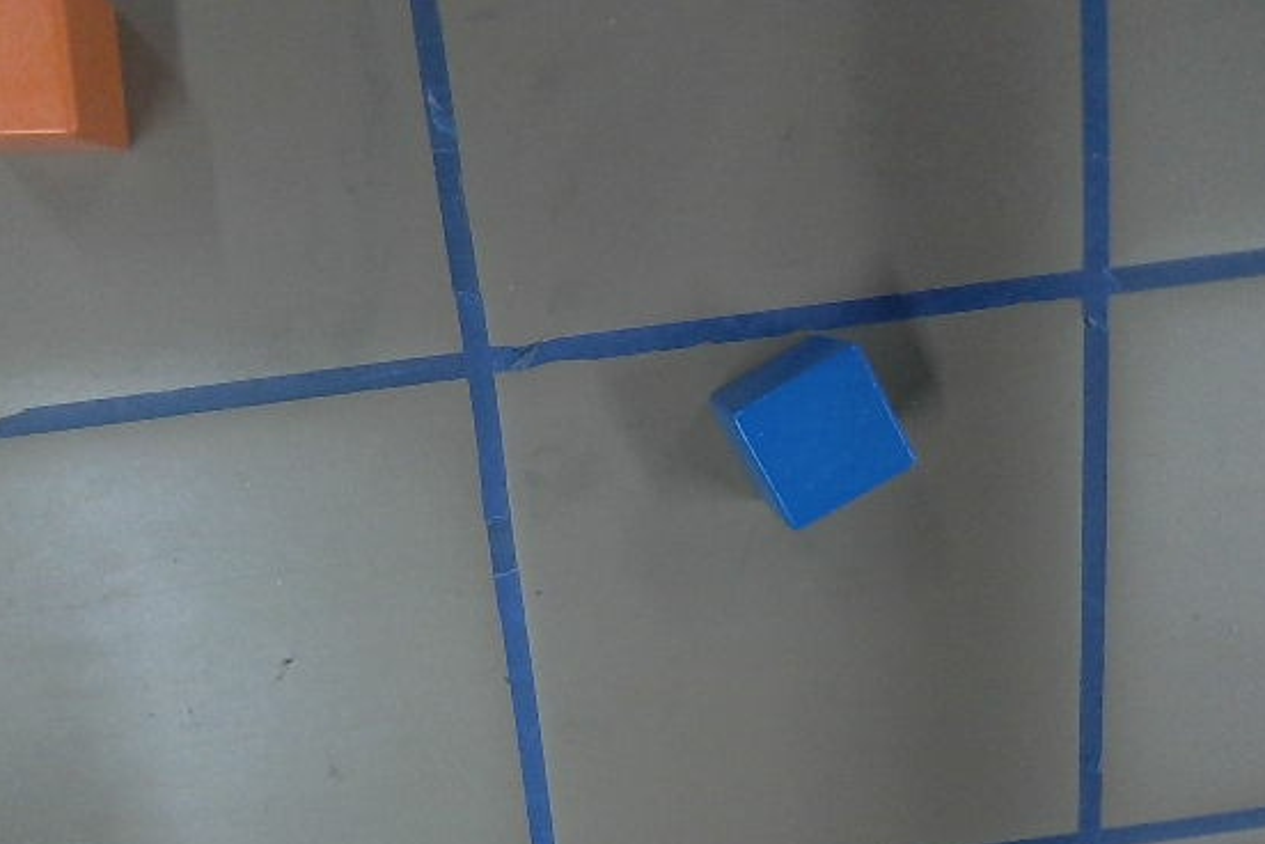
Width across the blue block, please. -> Approximately 0.050 meters.
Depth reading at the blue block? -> Approximately 0.364 meters.
